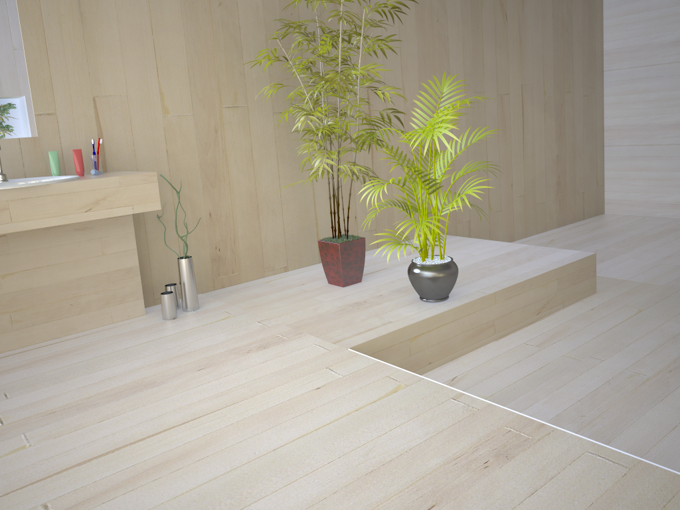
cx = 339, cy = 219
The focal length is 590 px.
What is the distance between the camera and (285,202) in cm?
384

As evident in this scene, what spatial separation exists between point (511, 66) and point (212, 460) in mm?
4555

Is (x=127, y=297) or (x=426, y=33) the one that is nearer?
(x=127, y=297)

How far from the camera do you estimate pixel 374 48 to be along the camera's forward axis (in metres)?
3.38

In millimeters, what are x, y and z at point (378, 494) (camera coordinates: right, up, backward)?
(96, -689, -1474)

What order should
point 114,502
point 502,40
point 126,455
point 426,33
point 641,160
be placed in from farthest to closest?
point 641,160
point 502,40
point 426,33
point 126,455
point 114,502

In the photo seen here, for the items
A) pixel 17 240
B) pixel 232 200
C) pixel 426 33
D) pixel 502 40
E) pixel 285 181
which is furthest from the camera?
pixel 502 40

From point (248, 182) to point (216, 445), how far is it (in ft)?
6.88

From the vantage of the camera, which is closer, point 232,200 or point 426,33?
point 232,200

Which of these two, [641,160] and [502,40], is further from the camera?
[641,160]

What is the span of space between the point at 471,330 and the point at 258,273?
4.68 ft

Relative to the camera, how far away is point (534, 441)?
5.43ft

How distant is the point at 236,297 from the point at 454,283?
1.24 m

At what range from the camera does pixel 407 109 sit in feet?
14.7

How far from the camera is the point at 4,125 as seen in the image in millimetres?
2793

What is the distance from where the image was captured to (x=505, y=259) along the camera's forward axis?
375cm

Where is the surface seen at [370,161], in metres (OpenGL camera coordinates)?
(0.22, 0.43, -4.27)

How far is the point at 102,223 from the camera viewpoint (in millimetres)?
2977

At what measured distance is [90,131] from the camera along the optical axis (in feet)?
9.96

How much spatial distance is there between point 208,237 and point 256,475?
2.07 metres

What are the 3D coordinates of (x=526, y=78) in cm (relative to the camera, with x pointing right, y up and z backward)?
(172, 130, -542)

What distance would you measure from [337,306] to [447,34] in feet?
8.84

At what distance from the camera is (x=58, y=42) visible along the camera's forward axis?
2910 mm
